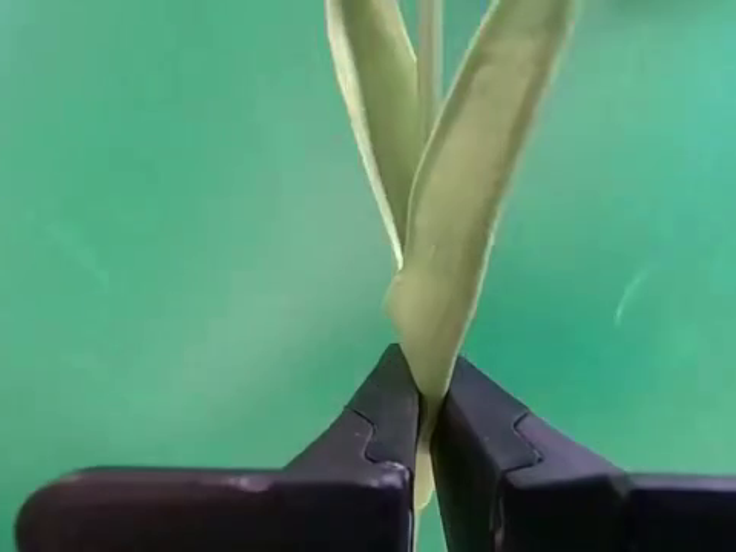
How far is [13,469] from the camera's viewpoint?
0.186 metres

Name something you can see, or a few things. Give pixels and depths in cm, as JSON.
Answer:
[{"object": "stem", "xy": [427, 345], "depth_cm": 9.4}]

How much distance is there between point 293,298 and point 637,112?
5.11 inches

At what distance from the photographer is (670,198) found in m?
0.162

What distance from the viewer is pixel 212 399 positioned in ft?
0.587

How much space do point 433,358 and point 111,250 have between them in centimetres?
14.1

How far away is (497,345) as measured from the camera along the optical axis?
0.167 m

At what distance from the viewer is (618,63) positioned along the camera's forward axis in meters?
0.163

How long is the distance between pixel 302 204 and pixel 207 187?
0.116ft

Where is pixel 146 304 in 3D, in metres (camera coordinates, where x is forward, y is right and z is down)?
(0.180, -0.082, 0.010)

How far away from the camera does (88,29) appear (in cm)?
18.1

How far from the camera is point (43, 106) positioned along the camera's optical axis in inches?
7.21

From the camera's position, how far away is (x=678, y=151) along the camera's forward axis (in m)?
0.161

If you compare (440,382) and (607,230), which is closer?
(440,382)

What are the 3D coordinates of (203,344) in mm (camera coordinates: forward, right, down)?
(179, -60, 25)

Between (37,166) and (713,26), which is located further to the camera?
(37,166)

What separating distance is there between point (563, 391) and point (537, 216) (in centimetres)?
5.9
